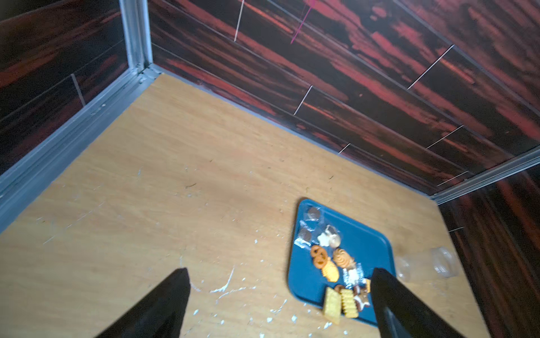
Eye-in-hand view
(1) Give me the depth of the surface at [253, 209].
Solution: Its depth is about 43.6 centimeters.
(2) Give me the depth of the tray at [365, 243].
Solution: Its depth is about 52.1 centimeters.
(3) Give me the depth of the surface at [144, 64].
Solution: Its depth is about 52.0 centimeters.
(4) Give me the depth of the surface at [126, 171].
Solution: Its depth is about 36.6 centimeters.
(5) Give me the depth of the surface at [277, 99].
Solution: Its depth is about 55.6 centimeters.
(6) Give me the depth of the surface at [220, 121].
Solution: Its depth is about 53.2 centimeters.
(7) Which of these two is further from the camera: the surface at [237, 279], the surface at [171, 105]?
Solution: the surface at [171, 105]
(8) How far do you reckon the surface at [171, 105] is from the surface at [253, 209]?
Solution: Close to 33.1 centimeters.
